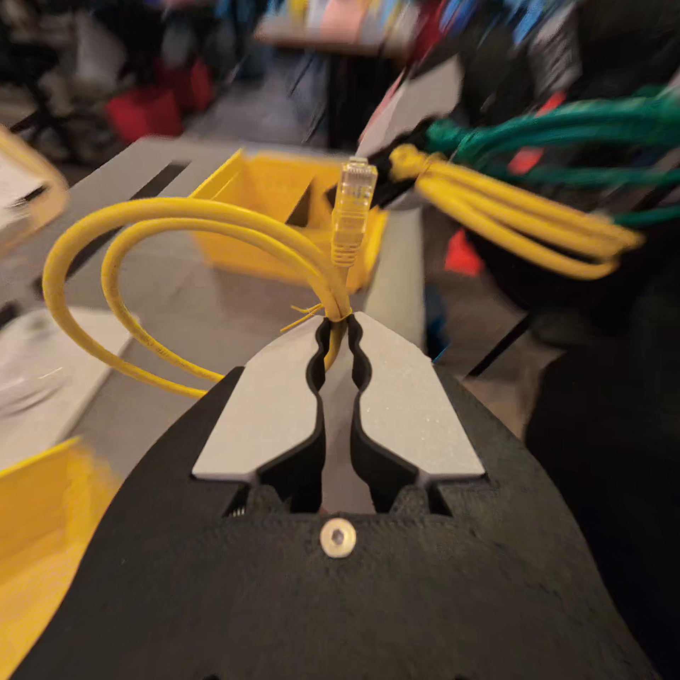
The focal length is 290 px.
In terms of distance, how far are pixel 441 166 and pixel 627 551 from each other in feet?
0.98

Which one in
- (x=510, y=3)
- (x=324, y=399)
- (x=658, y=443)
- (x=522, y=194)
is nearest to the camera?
(x=522, y=194)

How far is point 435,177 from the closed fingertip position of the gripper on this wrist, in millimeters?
93

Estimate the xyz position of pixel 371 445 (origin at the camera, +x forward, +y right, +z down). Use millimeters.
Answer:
(68, 8, 25)

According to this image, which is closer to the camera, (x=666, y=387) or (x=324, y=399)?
(x=666, y=387)

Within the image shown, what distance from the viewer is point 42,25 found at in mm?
2397

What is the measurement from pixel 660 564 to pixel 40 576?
47.7 cm

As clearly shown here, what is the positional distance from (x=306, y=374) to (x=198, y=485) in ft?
0.13

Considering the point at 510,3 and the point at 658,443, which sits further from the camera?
the point at 510,3

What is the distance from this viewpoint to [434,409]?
78mm

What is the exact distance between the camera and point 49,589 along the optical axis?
238 mm

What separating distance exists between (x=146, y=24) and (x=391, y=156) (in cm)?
367.7

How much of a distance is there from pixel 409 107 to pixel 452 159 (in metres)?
0.05

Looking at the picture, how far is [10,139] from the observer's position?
29.3 centimetres

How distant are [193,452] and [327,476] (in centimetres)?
26.8

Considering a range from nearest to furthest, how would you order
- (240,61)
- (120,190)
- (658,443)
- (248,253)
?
(658,443)
(248,253)
(120,190)
(240,61)

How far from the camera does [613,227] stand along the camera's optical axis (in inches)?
4.83

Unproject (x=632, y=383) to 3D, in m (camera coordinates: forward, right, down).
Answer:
(0.241, 0.246, 0.036)

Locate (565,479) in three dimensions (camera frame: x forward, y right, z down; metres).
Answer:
(0.264, 0.208, 0.129)

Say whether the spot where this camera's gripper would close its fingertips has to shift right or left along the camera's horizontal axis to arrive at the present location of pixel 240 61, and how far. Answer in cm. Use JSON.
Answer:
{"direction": "left", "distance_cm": 125.5}

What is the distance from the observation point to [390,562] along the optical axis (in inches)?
1.81

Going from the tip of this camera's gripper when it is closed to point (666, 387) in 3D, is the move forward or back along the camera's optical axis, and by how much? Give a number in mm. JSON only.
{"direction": "forward", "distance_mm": 76}

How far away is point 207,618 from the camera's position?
41 millimetres

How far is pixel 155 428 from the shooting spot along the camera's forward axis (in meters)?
0.33

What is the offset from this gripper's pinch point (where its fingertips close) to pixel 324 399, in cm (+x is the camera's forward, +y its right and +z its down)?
(21.7, -2.0, 8.5)

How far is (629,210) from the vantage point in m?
0.30
